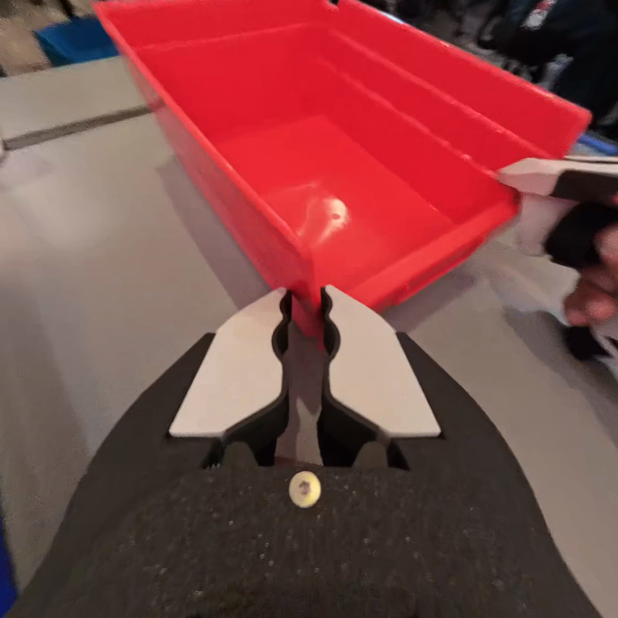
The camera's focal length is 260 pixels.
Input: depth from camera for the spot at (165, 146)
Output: 11.4 inches
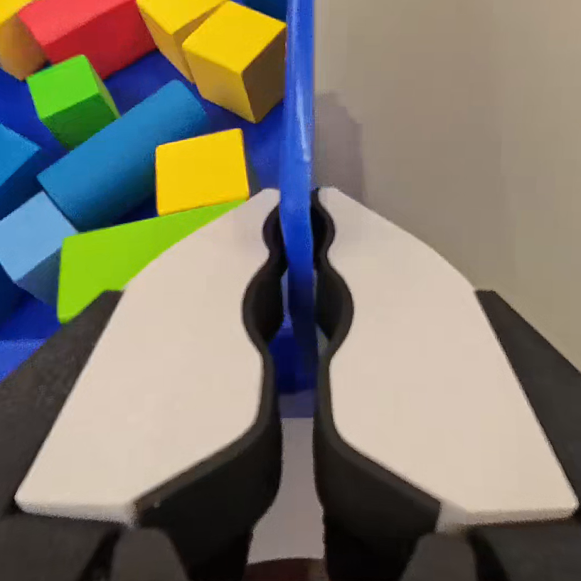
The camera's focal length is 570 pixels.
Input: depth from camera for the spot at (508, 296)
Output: 9.7 inches
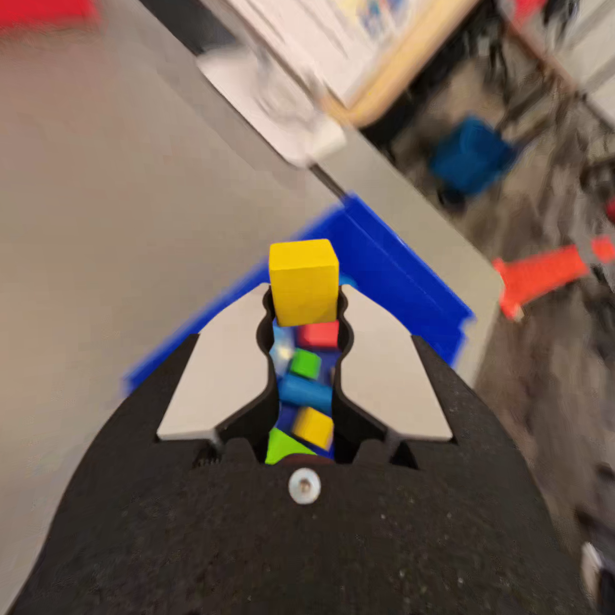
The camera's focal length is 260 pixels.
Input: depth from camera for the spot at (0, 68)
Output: 11.6 inches
